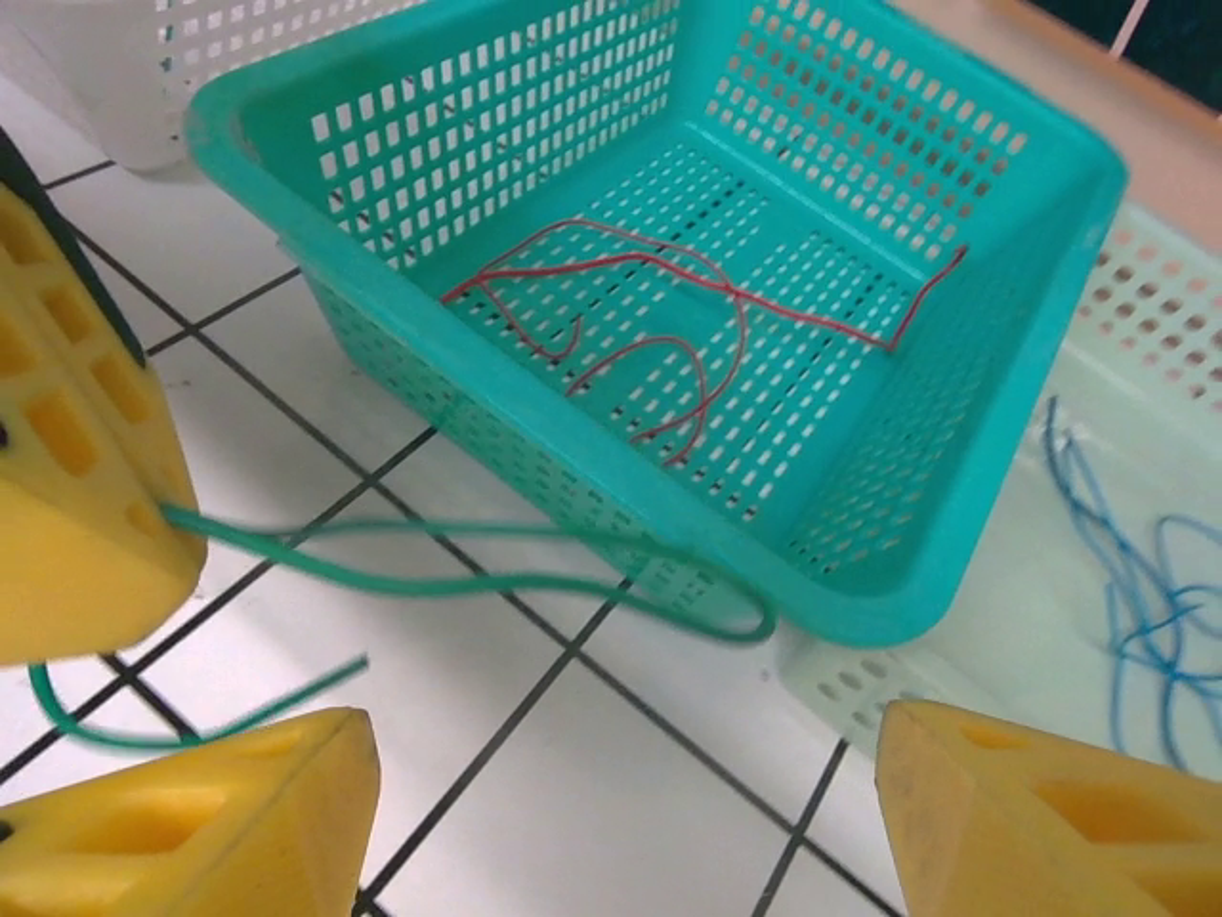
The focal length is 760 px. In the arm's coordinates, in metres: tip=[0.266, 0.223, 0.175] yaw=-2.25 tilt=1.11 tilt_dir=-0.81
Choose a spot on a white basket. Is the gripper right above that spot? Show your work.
White basket: pixel (117, 67)
Going straight down, the gripper lands at: (484, 902)
Gap right in the image ≈ -0.164 m
Gap up in the image ≈ 0.251 m
Image right, in the arm's axes = (cos(yaw), sin(yaw)) = (cos(-2.25), sin(-2.25)) = (-0.628, -0.778)
Image up, in the arm's axes = (-sin(yaw), cos(yaw)) = (0.778, -0.628)
Move = gap right · image right + gap up · image up = -0.164 · (-0.628, -0.778) + 0.251 · (0.778, -0.628) = (0.298, -0.030) m
Target = tip + move = (0.266, 0.223) + (0.298, -0.030) = (0.564, 0.193) m
Distance to move = √(0.298² + (-0.030)²) = 0.300 m
Lined up (within 0.02 m)? 0.300 ≥ 0.02, so no
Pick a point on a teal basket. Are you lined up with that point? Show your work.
Teal basket: pixel (825, 148)
Going straight down, the gripper lands at: (484, 902)
Gap right in the image ≈ 0.158 m
Gap up in the image ≈ 0.378 m
Image right, in the arm's axes = (cos(yaw), sin(yaw)) = (cos(-2.25), sin(-2.25)) = (-0.628, -0.778)
Image up, in the arm's axes = (-sin(yaw), cos(yaw)) = (0.778, -0.628)
Move = gap right · image right + gap up · image up = 0.158 · (-0.628, -0.778) + 0.378 · (0.778, -0.628) = (0.195, -0.360) m
Target = tip + move = (0.266, 0.223) + (0.195, -0.360) = (0.461, -0.137) m
Distance to move = √(0.195² + (-0.360)²) = 0.409 m
Lined up (within 0.02 m)? 0.409 ≥ 0.02, so no
